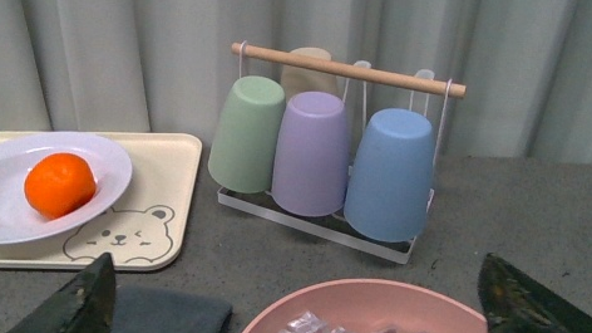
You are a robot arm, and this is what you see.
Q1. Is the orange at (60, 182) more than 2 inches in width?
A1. Yes.

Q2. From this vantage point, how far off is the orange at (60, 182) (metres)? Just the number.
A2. 0.547

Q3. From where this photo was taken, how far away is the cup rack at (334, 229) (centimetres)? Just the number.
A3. 53.7

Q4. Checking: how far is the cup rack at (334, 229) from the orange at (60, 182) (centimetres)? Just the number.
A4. 30.2

